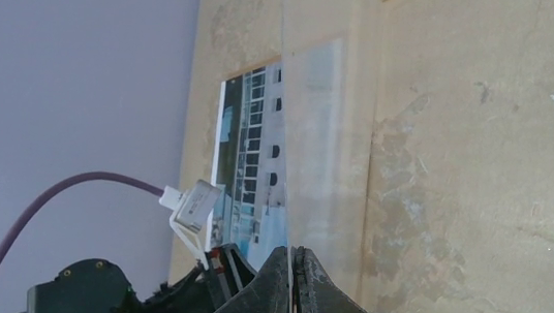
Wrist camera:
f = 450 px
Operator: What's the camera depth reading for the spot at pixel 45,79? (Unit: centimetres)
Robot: 75.7
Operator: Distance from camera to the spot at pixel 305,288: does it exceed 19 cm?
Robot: no
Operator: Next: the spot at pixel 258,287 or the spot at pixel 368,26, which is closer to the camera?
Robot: spot at pixel 258,287
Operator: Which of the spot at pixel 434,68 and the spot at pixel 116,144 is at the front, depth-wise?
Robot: spot at pixel 434,68
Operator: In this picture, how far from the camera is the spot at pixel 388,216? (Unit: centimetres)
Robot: 39.5
